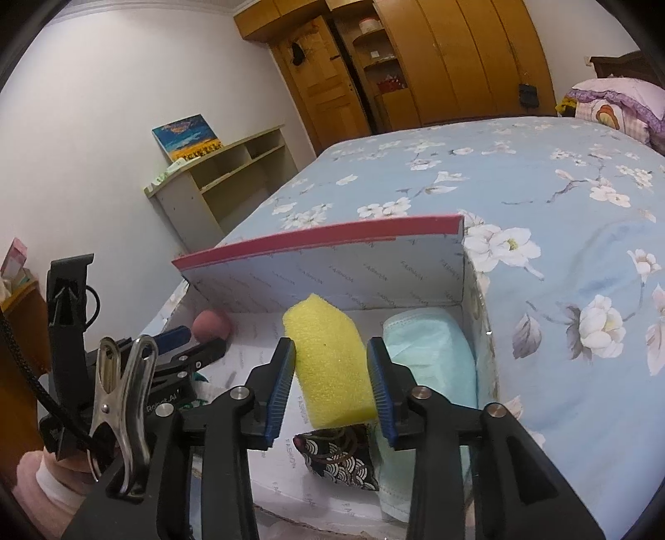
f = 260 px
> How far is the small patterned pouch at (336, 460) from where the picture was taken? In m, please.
0.105 m
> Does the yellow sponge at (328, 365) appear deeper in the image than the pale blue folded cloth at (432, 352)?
no
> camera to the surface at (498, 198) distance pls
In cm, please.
30.2 cm
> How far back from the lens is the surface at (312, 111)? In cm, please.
276.3 cm
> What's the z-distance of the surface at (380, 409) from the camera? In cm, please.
8.1 cm
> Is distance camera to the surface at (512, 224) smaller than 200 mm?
no
